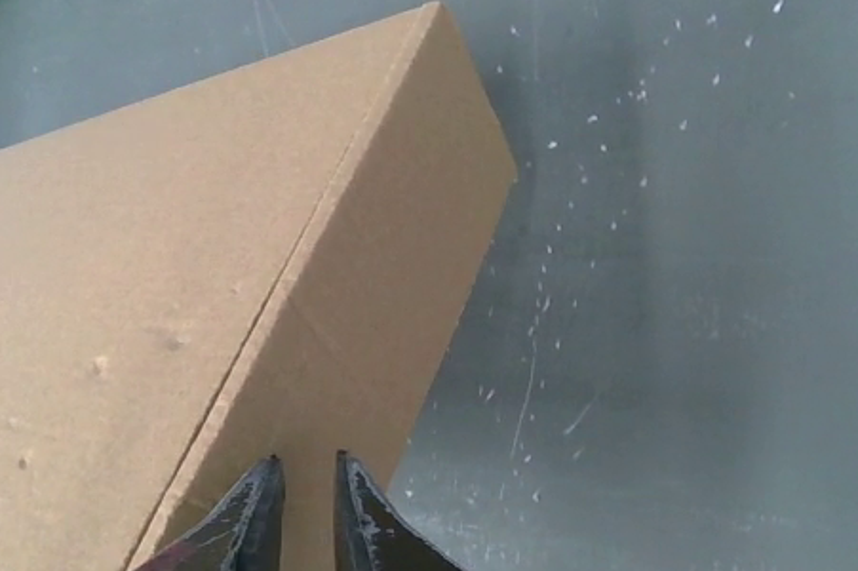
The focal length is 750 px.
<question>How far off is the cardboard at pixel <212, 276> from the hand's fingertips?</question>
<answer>52 mm</answer>
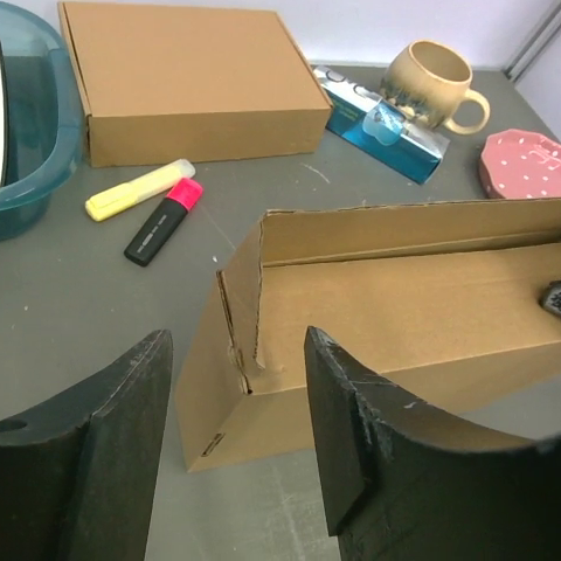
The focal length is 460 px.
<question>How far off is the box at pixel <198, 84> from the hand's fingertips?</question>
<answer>384 mm</answer>
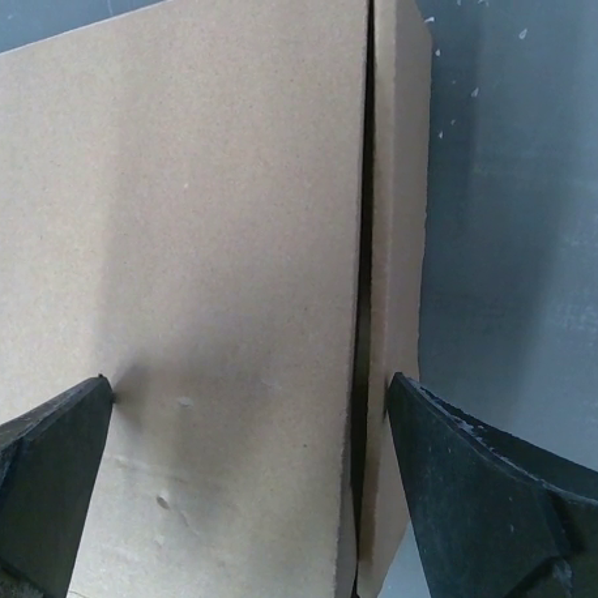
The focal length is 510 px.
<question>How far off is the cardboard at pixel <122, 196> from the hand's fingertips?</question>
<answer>71 mm</answer>
